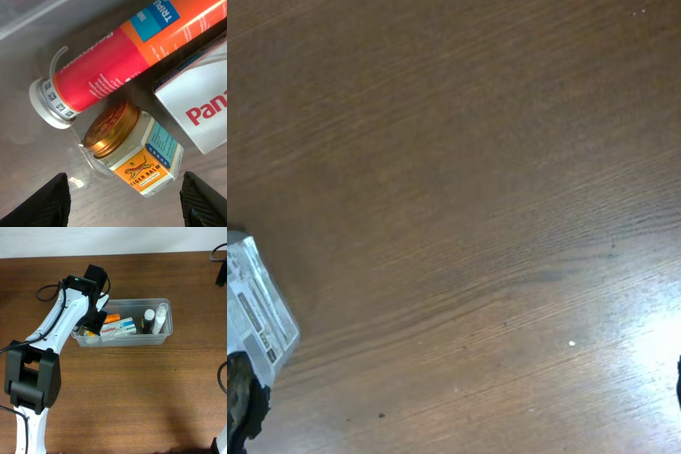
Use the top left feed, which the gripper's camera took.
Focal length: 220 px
jaw tips to the small Tiger Balm jar located at column 137, row 150 forward along the approach axis: 0.023 meters.
left-right and up-down from the gripper axis to the orange tube located at column 160, row 45: Right by 0.017 meters, up by 0.052 meters.
lateral and vertical end effector move to the small Tiger Balm jar located at column 137, row 150: Right by 0.006 meters, up by 0.001 meters.
the orange tube located at column 160, row 45 depth: 0.107 meters.
